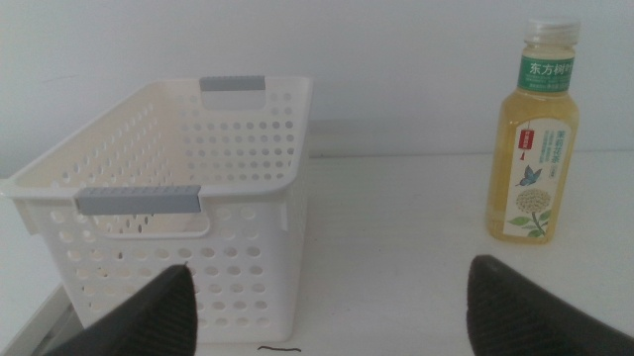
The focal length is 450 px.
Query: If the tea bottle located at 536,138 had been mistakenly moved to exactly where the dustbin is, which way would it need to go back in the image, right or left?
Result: right
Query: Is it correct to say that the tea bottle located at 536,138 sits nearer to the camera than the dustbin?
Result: no
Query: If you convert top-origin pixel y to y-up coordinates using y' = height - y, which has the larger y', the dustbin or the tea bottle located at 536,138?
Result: the tea bottle
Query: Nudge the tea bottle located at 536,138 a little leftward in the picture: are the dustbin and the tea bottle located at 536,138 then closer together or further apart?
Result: closer together
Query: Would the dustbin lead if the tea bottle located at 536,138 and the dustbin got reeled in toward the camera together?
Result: yes
